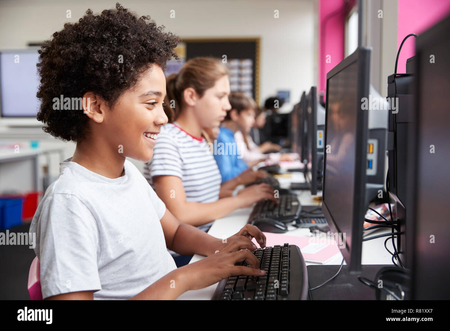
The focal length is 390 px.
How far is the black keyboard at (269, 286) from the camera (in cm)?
73.0
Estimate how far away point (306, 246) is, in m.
1.03
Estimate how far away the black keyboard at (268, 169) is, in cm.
289.3
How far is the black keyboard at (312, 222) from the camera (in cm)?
131.9
